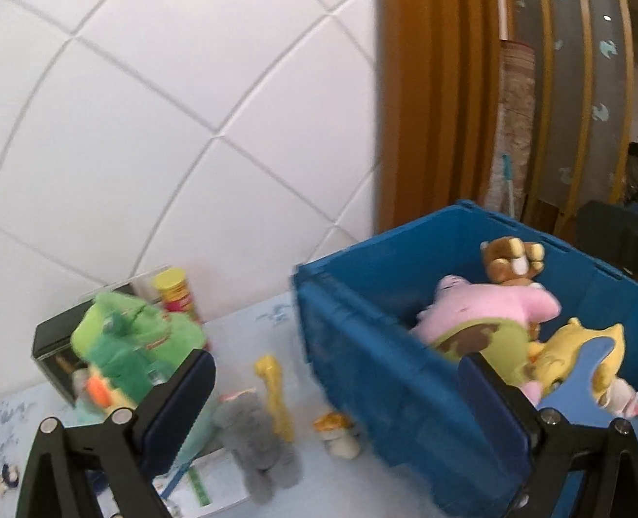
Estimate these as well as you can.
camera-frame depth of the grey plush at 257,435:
15 inches
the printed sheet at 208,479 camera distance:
14 inches
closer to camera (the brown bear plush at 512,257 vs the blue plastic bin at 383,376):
the blue plastic bin
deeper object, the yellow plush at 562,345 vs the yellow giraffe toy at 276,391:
the yellow giraffe toy
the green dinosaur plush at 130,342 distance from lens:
13 inches
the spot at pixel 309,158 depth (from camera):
28 inches
